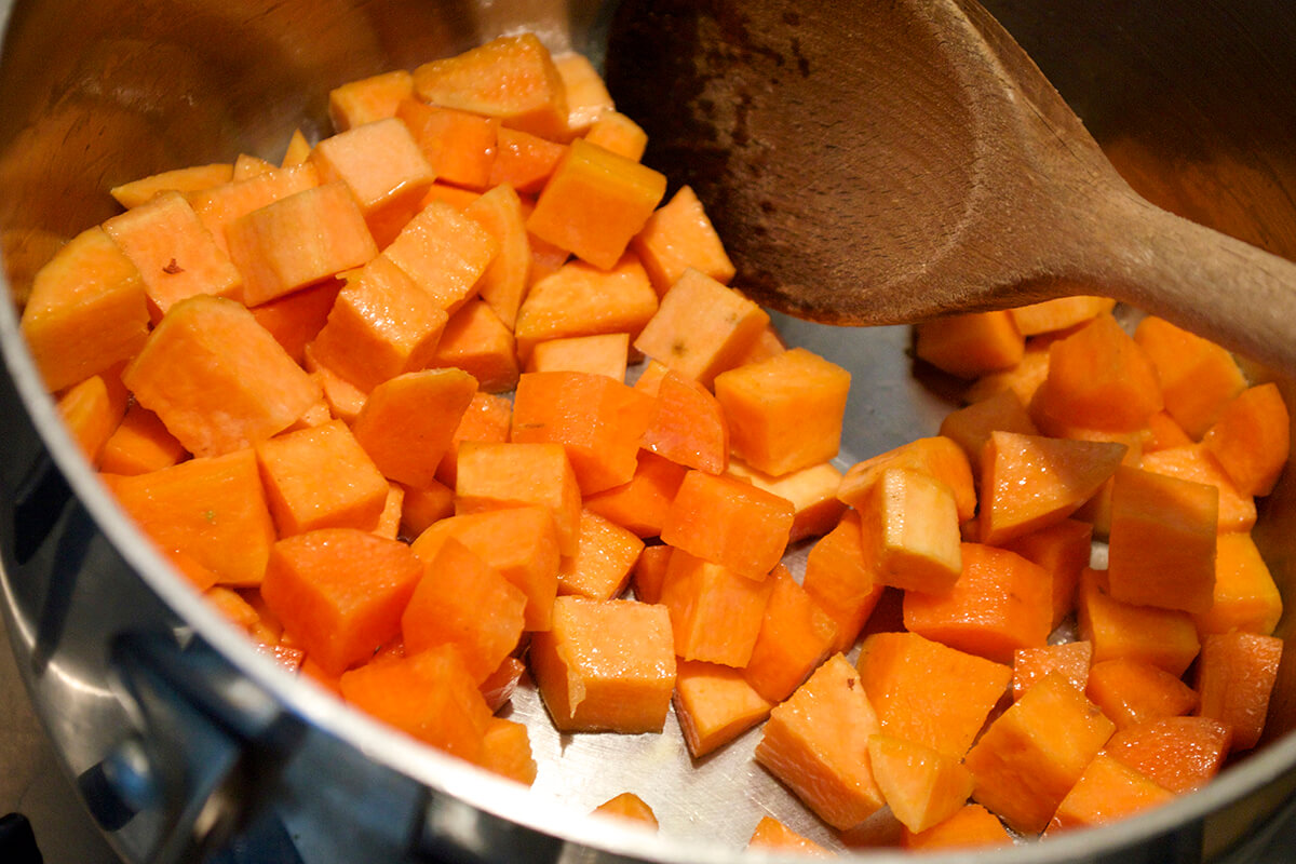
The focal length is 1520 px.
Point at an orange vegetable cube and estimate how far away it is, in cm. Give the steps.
Location: (605, 664)
Opposite edges: (534, 635), (670, 693)
Size in the image = sqrt((670 - 534)^2 + (693 - 635)^2) = 148 px
Real size: about 1.8 cm
Depth = focal length * real size / size in the image = 1520 * 1.8 / 148 = 18.5 cm
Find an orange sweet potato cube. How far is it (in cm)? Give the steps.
Location: (825, 745)
Opposite edges: (815, 671), (837, 828)
Size in the image = sqrt((837 - 815)^2 + (828 - 671)^2) = 159 px
Real size: about 1.9 cm
Depth = focal length * real size / size in the image = 1520 * 1.9 / 159 = 18.2 cm
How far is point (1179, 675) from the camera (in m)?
0.196
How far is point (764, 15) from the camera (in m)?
0.204
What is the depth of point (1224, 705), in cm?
18.7
